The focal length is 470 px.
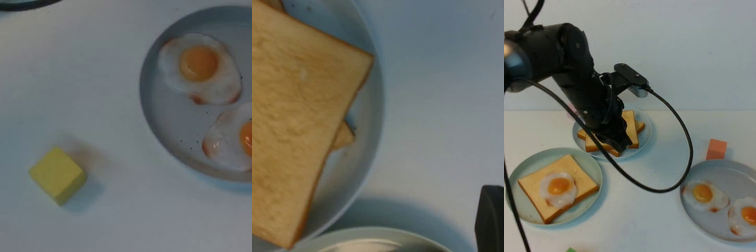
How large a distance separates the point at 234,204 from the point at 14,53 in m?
0.264

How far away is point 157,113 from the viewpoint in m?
0.459

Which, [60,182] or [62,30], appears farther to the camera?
[62,30]

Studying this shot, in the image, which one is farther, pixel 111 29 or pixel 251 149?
pixel 111 29

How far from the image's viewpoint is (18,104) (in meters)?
0.462

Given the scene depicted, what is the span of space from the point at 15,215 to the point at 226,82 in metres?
0.238

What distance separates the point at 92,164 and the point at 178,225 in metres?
0.097

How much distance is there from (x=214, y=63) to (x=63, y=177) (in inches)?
7.47

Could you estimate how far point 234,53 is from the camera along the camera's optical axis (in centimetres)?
48.6

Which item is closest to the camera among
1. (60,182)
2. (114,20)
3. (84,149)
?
(60,182)

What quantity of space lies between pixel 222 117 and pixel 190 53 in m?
0.072

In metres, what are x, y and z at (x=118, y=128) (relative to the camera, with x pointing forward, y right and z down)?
(0.456, -0.007, 0.002)

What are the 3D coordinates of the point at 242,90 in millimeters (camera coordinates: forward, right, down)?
(470, 114, -35)

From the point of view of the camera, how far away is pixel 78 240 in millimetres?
414

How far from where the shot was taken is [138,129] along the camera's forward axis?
0.456m

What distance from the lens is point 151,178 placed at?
0.438 m

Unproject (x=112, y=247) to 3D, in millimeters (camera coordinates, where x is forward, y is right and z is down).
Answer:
(413, -12, 108)

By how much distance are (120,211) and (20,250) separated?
9.6 cm

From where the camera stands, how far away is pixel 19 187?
431 millimetres

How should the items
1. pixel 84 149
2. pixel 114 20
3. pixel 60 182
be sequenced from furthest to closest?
pixel 114 20, pixel 84 149, pixel 60 182

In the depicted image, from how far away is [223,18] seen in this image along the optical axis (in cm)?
49.5

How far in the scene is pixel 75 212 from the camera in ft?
1.390

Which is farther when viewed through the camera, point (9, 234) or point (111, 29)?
point (111, 29)
